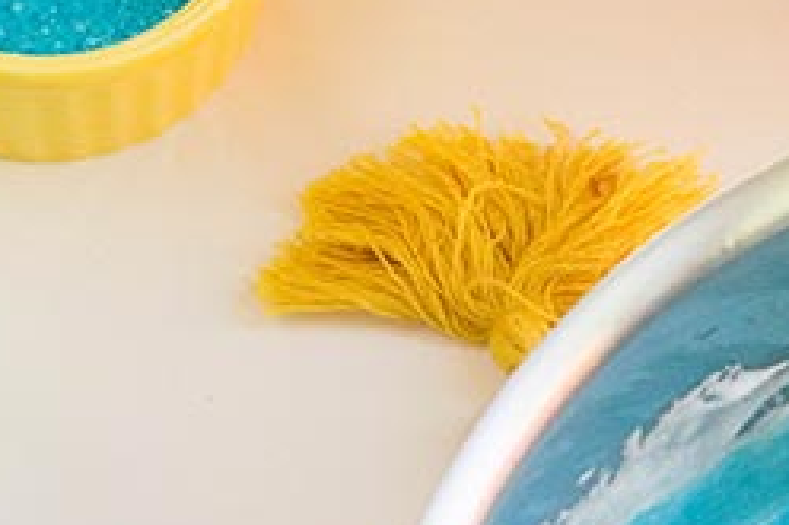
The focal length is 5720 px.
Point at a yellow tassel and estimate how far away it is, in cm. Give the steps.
Location: (475, 230)
Edge pixels: (259, 275), (711, 189)
Span in the image = √((711 − 259)² + (275 − 189)²) = 460 px
Physical span ≈ 6.3 cm
Distance from the camera = focal length × physical span / span in the image = 5720 × 6.3 / 460 = 78.3 cm
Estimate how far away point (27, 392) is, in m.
0.780
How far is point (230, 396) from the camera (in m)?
0.781
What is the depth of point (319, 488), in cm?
77.8
